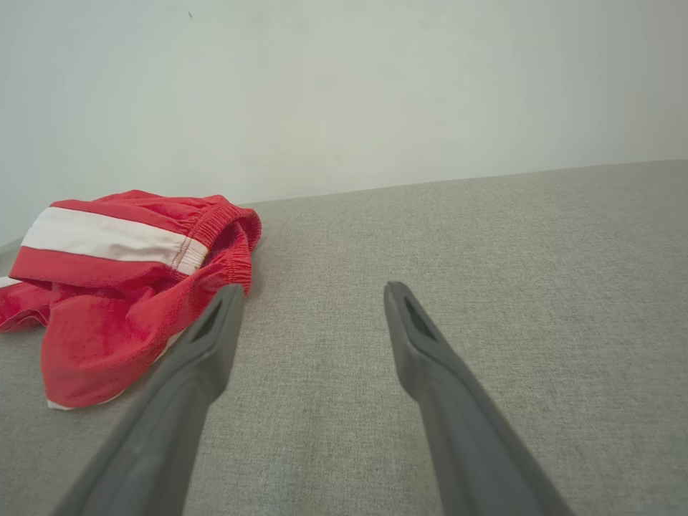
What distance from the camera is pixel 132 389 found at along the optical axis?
20.9cm

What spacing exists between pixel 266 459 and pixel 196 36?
62.7 cm

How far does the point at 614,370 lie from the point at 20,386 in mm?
380

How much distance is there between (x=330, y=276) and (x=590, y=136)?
511 mm

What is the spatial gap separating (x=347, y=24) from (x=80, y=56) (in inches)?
18.26

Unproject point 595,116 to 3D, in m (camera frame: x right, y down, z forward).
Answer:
(0.372, -0.209, 0.539)

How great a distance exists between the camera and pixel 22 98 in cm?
63.8

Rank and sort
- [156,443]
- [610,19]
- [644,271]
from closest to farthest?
[156,443]
[644,271]
[610,19]

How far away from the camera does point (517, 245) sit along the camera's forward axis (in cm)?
27.8

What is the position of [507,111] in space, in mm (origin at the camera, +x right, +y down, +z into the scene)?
(245, -220, 552)

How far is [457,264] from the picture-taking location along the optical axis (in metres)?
0.27

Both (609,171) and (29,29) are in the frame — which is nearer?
(609,171)

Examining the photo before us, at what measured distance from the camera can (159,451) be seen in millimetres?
58

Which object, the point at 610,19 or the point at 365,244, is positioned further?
the point at 610,19

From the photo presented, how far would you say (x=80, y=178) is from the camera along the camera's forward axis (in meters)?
0.70

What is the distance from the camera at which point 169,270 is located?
239mm

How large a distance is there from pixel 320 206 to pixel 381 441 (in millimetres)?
301

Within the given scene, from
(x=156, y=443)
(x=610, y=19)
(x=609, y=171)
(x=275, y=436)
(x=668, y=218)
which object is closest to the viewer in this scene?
(x=156, y=443)

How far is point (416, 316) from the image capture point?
97 millimetres

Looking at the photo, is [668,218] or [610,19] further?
[610,19]

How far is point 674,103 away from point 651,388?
553 millimetres

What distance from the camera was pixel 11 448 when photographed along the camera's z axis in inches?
7.52

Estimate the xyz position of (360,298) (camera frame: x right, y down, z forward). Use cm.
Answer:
(1.2, 2.9, 25.1)
